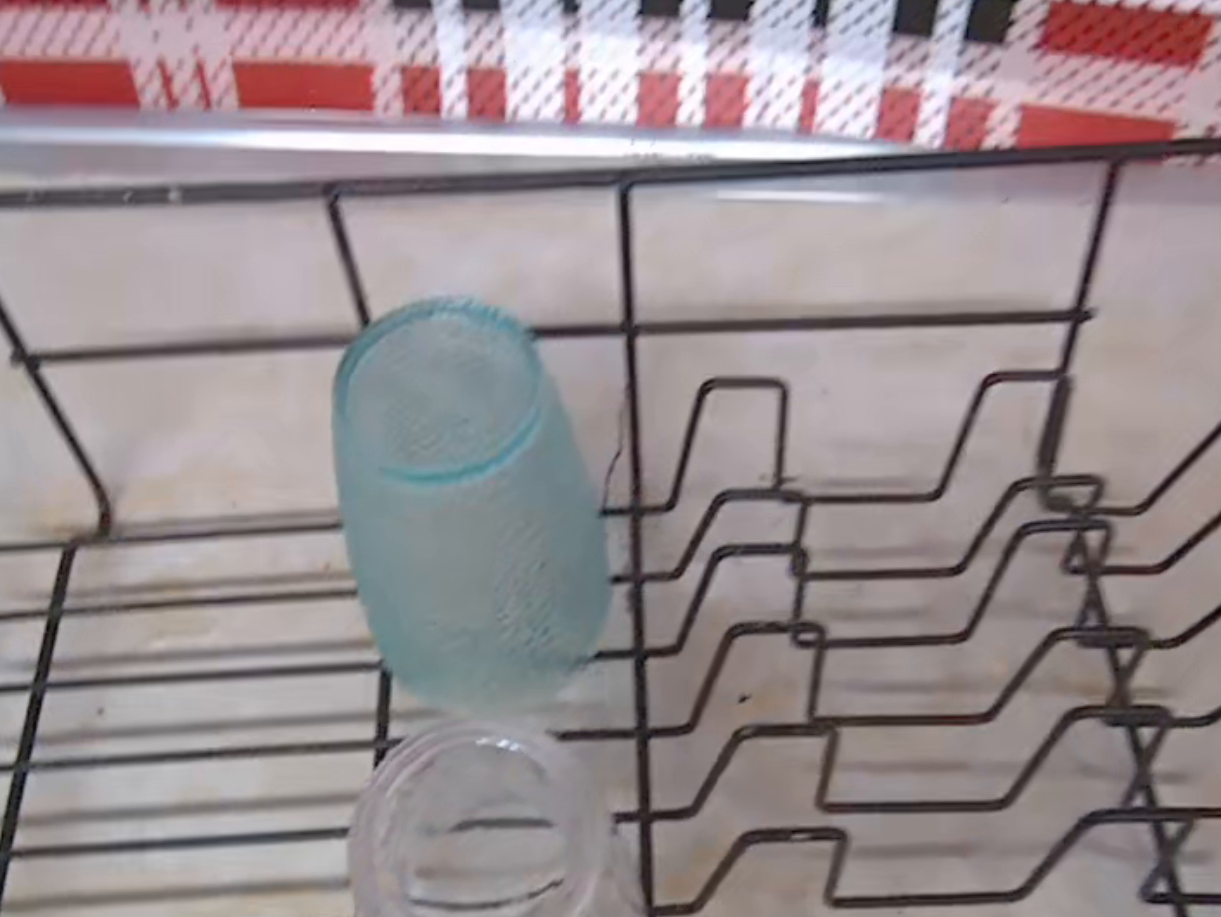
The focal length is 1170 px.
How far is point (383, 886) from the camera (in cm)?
25.0
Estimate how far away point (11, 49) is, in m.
0.540
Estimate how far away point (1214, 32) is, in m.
0.478
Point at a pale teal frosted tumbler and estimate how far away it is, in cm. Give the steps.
Pixel: (474, 532)
Opposite edges: (345, 530), (593, 482)
Size in the image = sqrt((593 - 345)**2 + (530 - 482)**2) = 253 px
True size ~ 6.4 cm
Distance from the camera = focal length * true size / size in the image = 1170 * 6.4 / 253 = 29.6 cm
